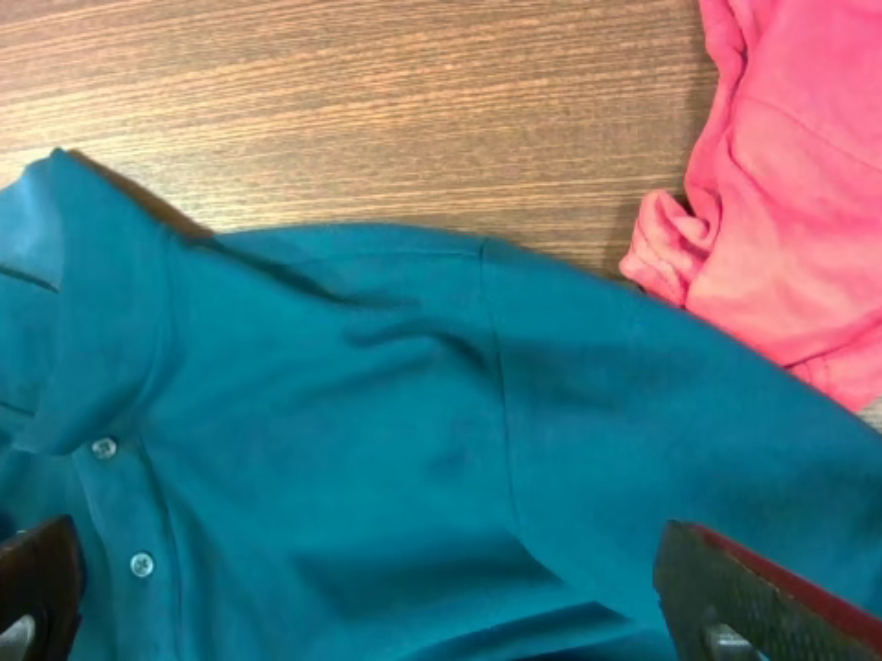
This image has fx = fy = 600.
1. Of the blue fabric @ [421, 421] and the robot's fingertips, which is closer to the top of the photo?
The blue fabric @ [421, 421]
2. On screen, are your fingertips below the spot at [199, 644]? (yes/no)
No
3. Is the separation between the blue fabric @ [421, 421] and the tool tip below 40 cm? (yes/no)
Yes
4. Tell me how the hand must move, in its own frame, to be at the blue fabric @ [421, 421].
Right by 1.6 cm / down by 7.0 cm / forward by 14.3 cm
